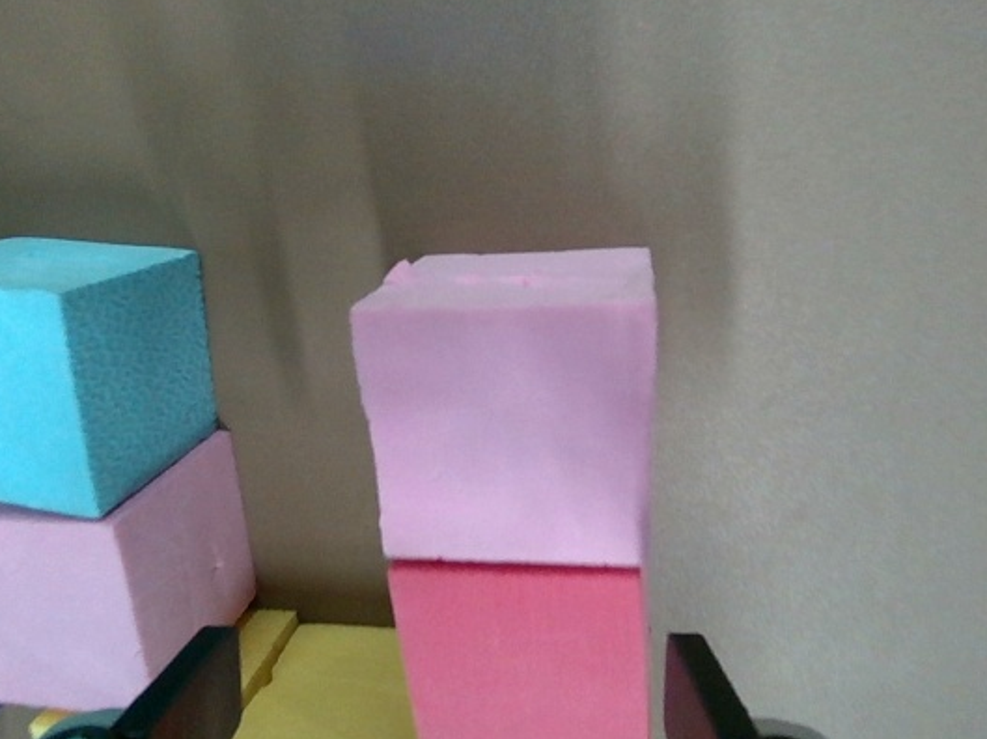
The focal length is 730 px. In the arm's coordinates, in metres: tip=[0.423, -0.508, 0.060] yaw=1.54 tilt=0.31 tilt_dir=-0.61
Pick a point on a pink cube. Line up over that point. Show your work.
Pink cube: pixel (525, 657)
Where the gripper would land: (461, 650)
Gap right in the image ≈ 0.015 m
Gap up in the image ≈ 0.000 m
Image right, in the arm's axes = (cos(yaw), sin(yaw)) = (cos(1.54), sin(1.54)) = (0.031, 1.000)
Image up, in the arm's axes = (-sin(yaw), cos(yaw)) = (-1.000, 0.031)
Move = gap right × image right + gap up × image up = 0.015 × (0.031, 1.000) + 0.000 × (-1.000, 0.031) = (0.000, 0.015) m
Target = tip + move = (0.423, -0.508) + (0.000, 0.015) = (0.423, -0.493) m
Distance to move = √(0.000² + 0.015²) = 0.015 m
Lined up before moving (within 0.02 m)? 0.015 < 0.02, so yes
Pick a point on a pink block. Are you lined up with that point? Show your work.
Pink block: pixel (73, 611)
Where the gripper would land: (461, 650)
Gap right in the image ≈ -0.110 m
Gap up in the image ≈ -0.005 m, ignoring height (the point only appears above the landing spot because of the viewpoint)
Image right, in the arm's axes = (cos(yaw), sin(yaw)) = (cos(1.54), sin(1.54)) = (0.031, 1.000)
Image up, in the arm's axes = (-sin(yaw), cos(yaw)) = (-1.000, 0.031)
Move = gap right × image right + gap up × image up = -0.110 × (0.031, 1.000) + (-0.005) × (-1.000, 0.031) = (0.002, -0.110) m
Target = tip + move = (0.423, -0.508) + (0.002, -0.110) = (0.425, -0.618) m
Distance to move = √(0.002² + (-0.110)²) = 0.110 m
Lined up (within 0.02 m)? 0.110 ≥ 0.02, so no
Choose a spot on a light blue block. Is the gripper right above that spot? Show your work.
Light blue block: pixel (56, 374)
Where the gripper would land: (461, 650)
Gap right in the image ≈ -0.096 m
Gap up in the image ≈ 0.064 m
Image right, in the arm's axes = (cos(yaw), sin(yaw)) = (cos(1.54), sin(1.54)) = (0.031, 1.000)
Image up, in the arm's axes = (-sin(yaw), cos(yaw)) = (-1.000, 0.031)
Move = gap right × image right + gap up × image up = -0.096 × (0.031, 1.000) + 0.064 × (-1.000, 0.031) = (-0.067, -0.094) m
Target = tip + move = (0.423, -0.508) + (-0.067, -0.094) = (0.356, -0.602) m
Distance to move = √((-0.067)² + (-0.094)²) = 0.115 m
Lined up (within 0.02 m)? 0.115 ≥ 0.02, so no
